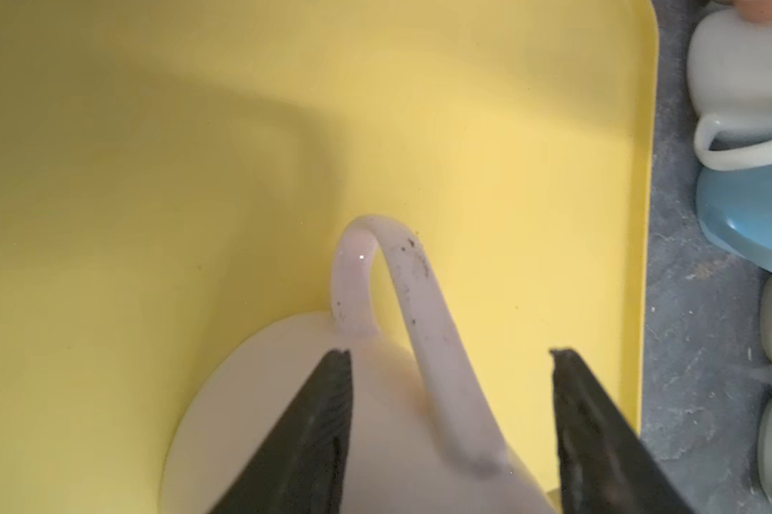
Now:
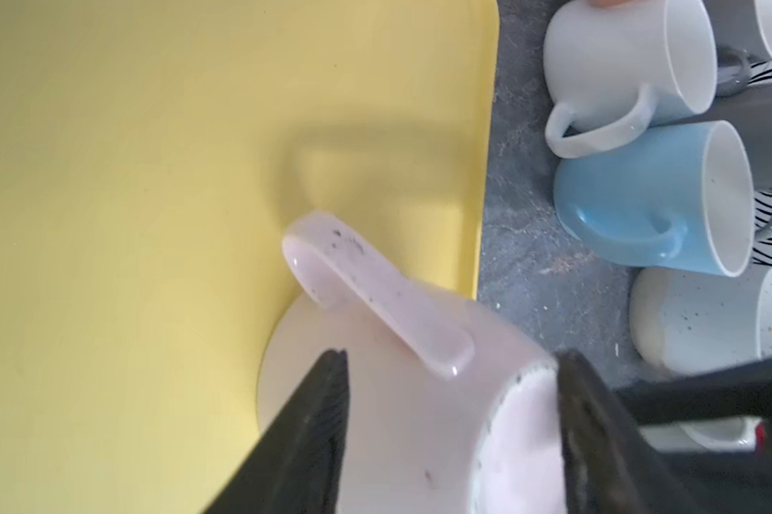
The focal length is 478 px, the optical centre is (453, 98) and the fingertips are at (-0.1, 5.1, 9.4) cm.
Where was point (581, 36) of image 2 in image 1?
[733, 50]
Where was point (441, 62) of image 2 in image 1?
[608, 80]
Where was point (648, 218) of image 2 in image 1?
out of view
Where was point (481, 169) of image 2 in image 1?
[645, 184]
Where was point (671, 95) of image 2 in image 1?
out of view
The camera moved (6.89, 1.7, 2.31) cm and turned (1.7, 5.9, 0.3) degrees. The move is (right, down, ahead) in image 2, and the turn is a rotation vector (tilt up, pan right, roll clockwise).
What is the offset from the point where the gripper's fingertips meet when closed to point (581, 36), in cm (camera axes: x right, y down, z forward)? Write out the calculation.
Match in image 1: (733, 50)
Lens distortion: small
Corrected for the turn = (733, 50) rotated by (-1.7, -5.9, -0.3) degrees = (670, 65)
Shift in x = 670 - 581 = 89 px
Pixels from centre = 670 - 453 = 217 px
Depth = (focal length * move right - pixels from centre * move ahead) / shift = (478 * 6.89 - 217 * 2.31) / 89 = (3293.42 - 501.27) / 89 = 2792.15 / 89 = 31.4 cm
Right of the camera ~ 8.4 cm
Down from the camera ~ -3.8 cm
From the fingertips = (right, down, depth) - fingertips = (8.4, -3.8, 31.4) - (-0.1, 5.1, 9.4) = (8.5, -8.9, 22.0) cm
Between the fingers? no
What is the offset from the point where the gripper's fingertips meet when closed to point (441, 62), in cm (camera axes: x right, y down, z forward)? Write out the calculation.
Match in image 1: (608, 80)
Lens distortion: small
Corrected for the turn = (608, 80) rotated by (-1.7, -5.9, -0.3) degrees = (555, 94)
Shift in x = 555 - 441 = 114 px
Pixels from centre = 555 - 453 = 102 px
Depth = (focal length * move right - pixels from centre * move ahead) / shift = (478 * 6.89 - 102 * 2.31) / 114 = (3293.42 - 235.62) / 114 = 3057.8 / 114 = 26.8 cm
Right of the camera = (x - centre x) * depth / focal length = (441 - 453) * 26.8 / 478 = -0.7 cm
Down from the camera = (y - centre y) * depth / focal length = (62 - 98) * 26.8 / 478 = -2.0 cm
From the fingertips = (right, down, depth) - fingertips = (-0.7, -2.0, 26.8) - (-0.1, 5.1, 9.4) = (-0.6, -7.1, 17.4) cm
Between the fingers? no
